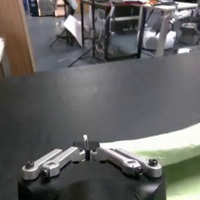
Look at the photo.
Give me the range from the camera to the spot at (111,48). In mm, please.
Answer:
about 3108 millimetres
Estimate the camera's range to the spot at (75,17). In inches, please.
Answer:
about 158.9 inches
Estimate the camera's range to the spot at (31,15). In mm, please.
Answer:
about 5724 millimetres
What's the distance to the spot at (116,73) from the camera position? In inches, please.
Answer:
about 22.8 inches
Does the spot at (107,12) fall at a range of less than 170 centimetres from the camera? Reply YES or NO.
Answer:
NO
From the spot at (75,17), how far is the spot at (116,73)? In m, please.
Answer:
about 3.907 metres
